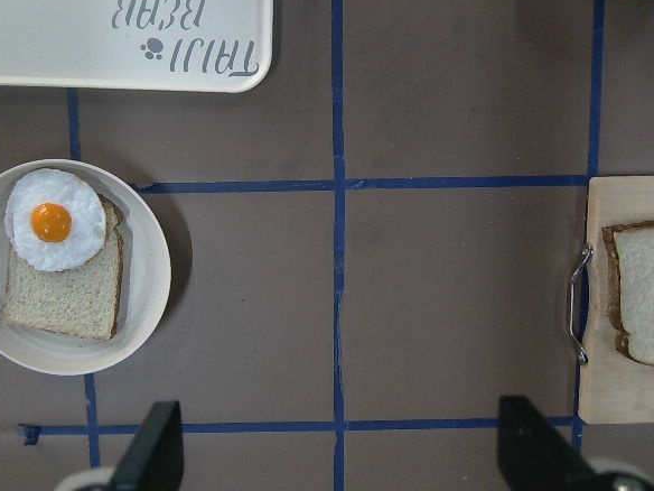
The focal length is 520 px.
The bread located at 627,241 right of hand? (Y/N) Y
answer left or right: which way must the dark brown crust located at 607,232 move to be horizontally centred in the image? left
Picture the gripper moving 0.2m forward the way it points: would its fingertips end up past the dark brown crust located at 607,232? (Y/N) N
